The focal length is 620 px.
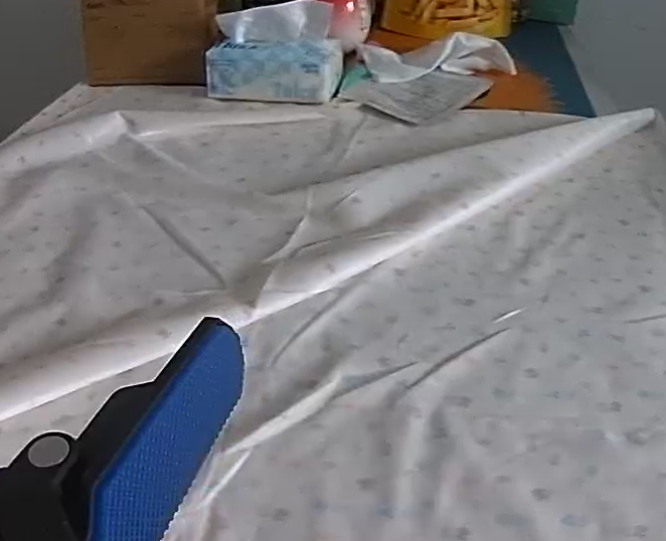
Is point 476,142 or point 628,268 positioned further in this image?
point 476,142

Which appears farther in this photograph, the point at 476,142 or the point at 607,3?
the point at 607,3

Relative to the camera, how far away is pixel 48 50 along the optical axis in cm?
125.6

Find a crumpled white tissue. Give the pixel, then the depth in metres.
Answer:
(442, 58), 0.692 metres

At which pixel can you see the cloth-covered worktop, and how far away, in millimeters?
(386, 310), 412 millimeters

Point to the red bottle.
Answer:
(336,3)

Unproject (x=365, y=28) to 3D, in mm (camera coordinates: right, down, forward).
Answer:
(36, -311, 761)

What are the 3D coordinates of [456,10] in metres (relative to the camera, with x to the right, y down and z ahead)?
(0.167, -0.367, 0.809)

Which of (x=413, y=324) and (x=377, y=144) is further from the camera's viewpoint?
(x=377, y=144)

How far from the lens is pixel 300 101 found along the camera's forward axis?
25.19 inches

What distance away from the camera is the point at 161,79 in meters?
0.70

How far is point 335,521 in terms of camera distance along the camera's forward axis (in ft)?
0.97

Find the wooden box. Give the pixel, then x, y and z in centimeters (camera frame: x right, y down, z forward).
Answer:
[150,8], at (-22.3, -28.4, 64.8)

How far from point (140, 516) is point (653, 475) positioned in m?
0.30

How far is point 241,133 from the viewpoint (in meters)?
0.61

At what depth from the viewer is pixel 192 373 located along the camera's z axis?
0.336 feet

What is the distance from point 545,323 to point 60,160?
1.523 feet

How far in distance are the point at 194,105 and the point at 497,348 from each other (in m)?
0.44

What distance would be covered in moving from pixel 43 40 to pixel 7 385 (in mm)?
1160

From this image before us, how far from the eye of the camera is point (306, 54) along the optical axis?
0.62 m

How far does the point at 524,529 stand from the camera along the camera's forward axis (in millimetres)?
282

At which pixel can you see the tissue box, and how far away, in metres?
(276, 68), 0.630 metres
